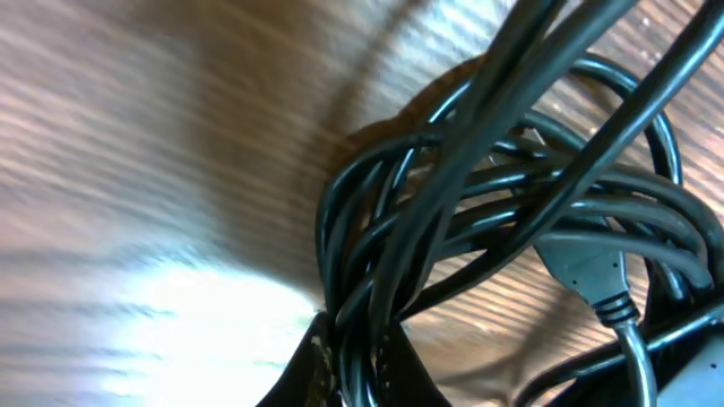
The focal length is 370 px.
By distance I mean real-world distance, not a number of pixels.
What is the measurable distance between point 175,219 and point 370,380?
2.39 inches

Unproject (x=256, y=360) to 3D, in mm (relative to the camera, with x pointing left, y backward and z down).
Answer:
(32, -108, 46)

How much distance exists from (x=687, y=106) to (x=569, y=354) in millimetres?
86

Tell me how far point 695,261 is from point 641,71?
4.6 cm

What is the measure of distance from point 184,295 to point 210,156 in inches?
1.54

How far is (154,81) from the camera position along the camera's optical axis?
2.91 inches

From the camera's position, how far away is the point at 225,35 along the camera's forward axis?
0.072 m

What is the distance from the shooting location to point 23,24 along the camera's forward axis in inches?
2.63

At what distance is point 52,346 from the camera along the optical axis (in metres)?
0.096

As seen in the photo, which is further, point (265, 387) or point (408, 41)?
point (265, 387)

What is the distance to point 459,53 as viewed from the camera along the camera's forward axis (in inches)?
3.16

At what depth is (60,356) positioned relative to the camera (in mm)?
98

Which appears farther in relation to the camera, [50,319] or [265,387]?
[265,387]

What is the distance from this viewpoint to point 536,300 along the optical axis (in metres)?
0.114

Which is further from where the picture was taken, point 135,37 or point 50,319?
point 50,319

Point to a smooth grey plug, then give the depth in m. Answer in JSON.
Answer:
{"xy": [594, 269], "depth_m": 0.086}

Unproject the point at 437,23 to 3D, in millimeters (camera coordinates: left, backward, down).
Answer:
(-16, -77, -38)

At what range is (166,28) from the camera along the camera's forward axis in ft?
0.231
